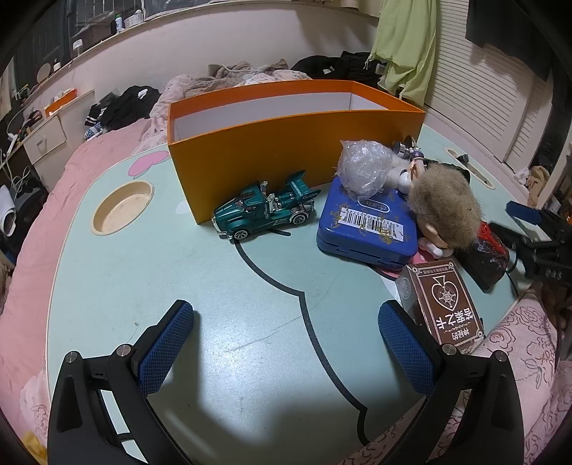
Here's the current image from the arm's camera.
Q: Of the green toy truck near [263, 211] and the surface at [434, 284], which has the smaller depth?
[A] the surface at [434, 284]
[B] the green toy truck near [263, 211]
A: [A]
Q: i need the depth for the orange box near [286, 150]
[A] 99 mm
[B] 141 mm
A: [B]
Q: Which one is deeper in the image, the brown card box near [443, 304] or the mint-green tabletop near [179, 286]?
[A] the brown card box
[B] the mint-green tabletop
A: [B]
Q: Depth to the crinkled plastic-wrapped ball near [365, 168], please.
[A] 62 mm
[B] 124 mm
[C] 489 mm
[D] 246 mm
A: [B]
Q: Distance of the blue tin near [368, 229] from the lens?
[A] 123 mm
[B] 230 mm
A: [A]
Q: Which is nearer in depth, the fuzzy-haired doll near [443, 211] or the surface at [321, 202]?
[A] the fuzzy-haired doll near [443, 211]
[B] the surface at [321, 202]
A: [A]
Q: Quick one: depth of the surface at [187, 158]?
[A] 47 mm
[B] 73 mm
[C] 115 mm
A: [C]
Q: The brown card box near [443, 304] is how far from the orange box near [286, 150]?
[A] 137 mm
[B] 268 mm
A: [A]
